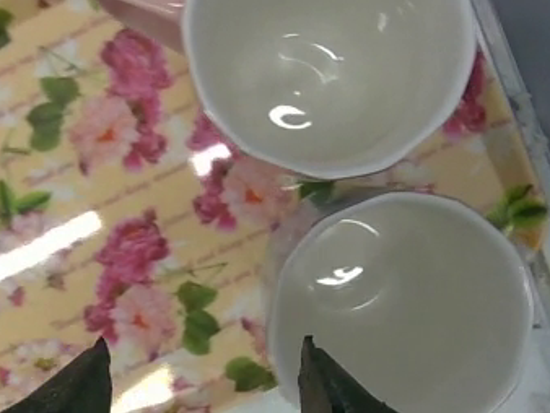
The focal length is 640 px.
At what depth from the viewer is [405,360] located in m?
0.23

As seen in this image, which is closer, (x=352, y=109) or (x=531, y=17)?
(x=352, y=109)

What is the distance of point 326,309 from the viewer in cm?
30.6

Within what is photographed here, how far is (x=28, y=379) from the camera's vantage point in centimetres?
30.4

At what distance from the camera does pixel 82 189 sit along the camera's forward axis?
299 millimetres

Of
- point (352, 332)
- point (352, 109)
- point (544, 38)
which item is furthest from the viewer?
point (544, 38)

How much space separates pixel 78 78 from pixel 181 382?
153 millimetres

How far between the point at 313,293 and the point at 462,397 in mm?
106

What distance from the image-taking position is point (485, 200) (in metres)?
0.31

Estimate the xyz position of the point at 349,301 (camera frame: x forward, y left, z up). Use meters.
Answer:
(0.307, -0.035, -0.046)

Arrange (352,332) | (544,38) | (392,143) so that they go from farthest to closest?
(544,38) > (352,332) > (392,143)

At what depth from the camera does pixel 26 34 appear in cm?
29.6

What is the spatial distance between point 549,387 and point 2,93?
30.4 cm

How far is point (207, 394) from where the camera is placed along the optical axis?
1.010ft

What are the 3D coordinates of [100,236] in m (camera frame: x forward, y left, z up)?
(0.301, 0.084, -0.014)

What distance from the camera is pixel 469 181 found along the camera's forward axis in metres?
0.31

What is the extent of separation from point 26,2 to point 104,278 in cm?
13.0

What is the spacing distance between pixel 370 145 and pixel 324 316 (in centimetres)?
12.7

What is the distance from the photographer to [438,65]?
0.20m

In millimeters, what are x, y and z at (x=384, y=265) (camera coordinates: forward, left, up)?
(301, -51, -28)

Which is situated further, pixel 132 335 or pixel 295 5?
pixel 132 335

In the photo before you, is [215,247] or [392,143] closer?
[392,143]

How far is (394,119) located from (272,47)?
4.9 centimetres
